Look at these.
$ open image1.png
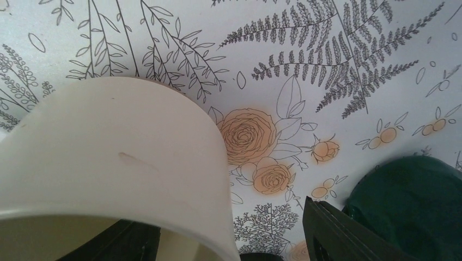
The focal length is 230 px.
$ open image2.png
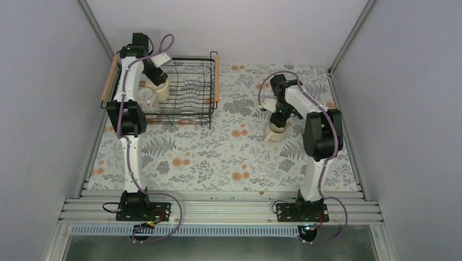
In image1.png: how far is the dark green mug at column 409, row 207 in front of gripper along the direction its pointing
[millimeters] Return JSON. {"estimate_mm": 39}
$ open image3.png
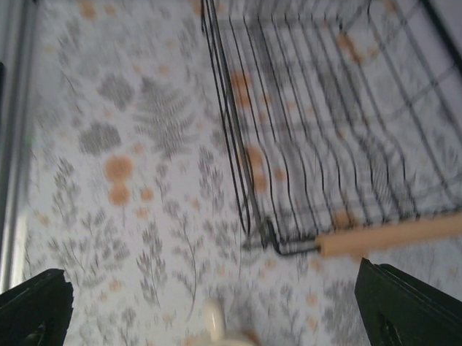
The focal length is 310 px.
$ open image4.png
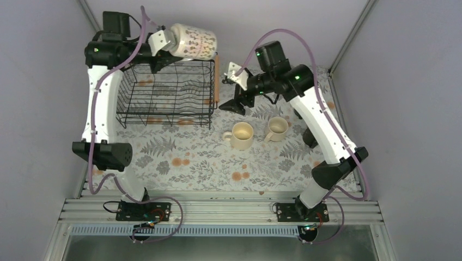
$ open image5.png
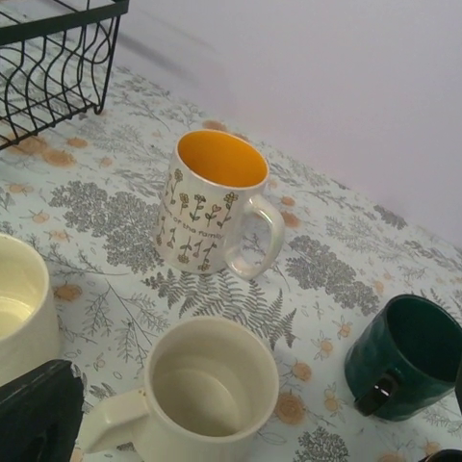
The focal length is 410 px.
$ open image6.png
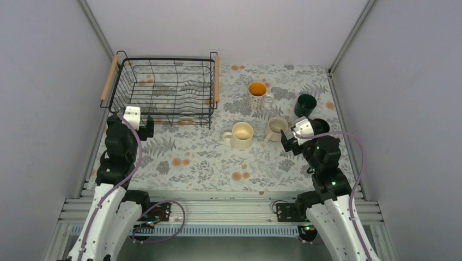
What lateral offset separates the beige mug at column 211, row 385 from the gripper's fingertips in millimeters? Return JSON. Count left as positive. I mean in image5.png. {"left_mm": 55}
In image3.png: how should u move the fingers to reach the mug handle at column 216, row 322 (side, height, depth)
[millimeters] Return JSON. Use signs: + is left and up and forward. {"left_mm": 4, "up_mm": -258, "forward_mm": 197}
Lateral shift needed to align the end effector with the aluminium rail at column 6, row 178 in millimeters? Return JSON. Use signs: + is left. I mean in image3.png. {"left_mm": 301}
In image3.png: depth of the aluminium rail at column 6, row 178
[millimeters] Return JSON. {"estimate_mm": 433}
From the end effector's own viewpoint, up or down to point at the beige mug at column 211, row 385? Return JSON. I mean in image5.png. {"estimate": "down"}
